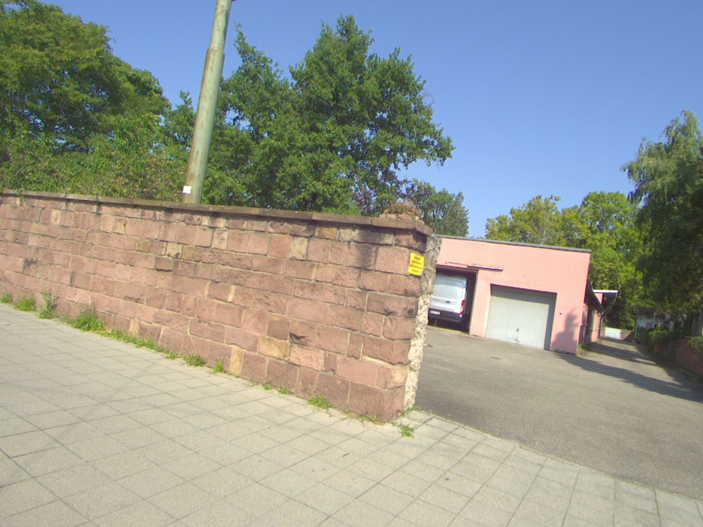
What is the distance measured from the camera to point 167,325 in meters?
6.28

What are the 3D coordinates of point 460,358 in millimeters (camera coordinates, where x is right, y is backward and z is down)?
(2754, -11293, 2291)

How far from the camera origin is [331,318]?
4.86m

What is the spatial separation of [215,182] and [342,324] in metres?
22.4

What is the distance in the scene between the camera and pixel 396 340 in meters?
4.44

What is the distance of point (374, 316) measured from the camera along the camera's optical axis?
4.63 meters

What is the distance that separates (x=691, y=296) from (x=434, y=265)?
20.5 m

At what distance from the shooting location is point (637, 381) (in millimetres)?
12174

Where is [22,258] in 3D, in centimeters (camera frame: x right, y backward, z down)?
(-570, -845, -7)

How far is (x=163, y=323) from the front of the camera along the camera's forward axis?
20.7 ft

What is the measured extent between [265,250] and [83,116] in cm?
2406

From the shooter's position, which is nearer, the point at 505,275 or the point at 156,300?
the point at 156,300

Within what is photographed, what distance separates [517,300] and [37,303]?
16664 millimetres

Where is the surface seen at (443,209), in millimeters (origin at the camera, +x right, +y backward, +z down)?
(12070, -59218, -6783)

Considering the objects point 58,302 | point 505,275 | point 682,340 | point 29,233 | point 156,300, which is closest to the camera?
point 156,300

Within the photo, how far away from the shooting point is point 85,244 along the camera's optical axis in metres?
7.51

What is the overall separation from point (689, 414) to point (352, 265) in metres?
7.16

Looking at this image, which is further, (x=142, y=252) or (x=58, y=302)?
(x=58, y=302)

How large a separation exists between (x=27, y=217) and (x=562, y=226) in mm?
78700

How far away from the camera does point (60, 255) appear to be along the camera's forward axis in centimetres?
783

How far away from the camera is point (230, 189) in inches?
1000

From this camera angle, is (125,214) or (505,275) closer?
(125,214)

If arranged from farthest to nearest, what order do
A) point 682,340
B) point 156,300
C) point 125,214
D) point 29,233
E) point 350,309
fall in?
1. point 682,340
2. point 29,233
3. point 125,214
4. point 156,300
5. point 350,309
